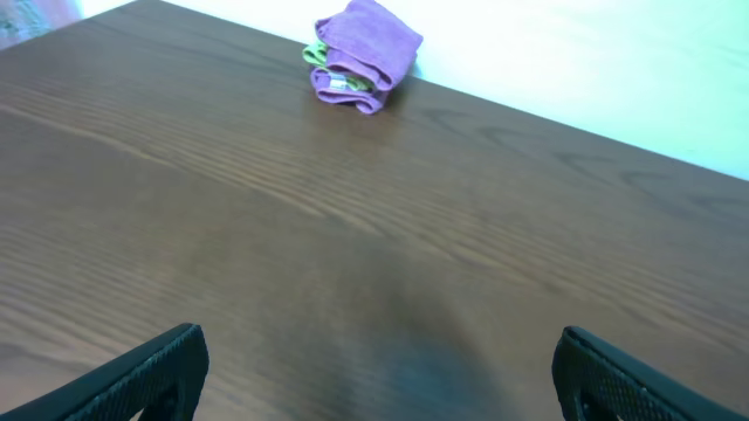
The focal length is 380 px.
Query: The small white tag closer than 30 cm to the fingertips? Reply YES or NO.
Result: NO
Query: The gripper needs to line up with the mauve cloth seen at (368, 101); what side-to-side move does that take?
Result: left 1.4 cm
